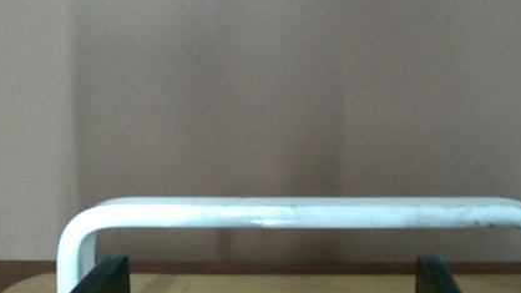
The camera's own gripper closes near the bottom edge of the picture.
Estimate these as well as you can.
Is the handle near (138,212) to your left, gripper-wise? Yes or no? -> Yes
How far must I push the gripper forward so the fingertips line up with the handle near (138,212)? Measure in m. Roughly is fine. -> Roughly 0.02 m
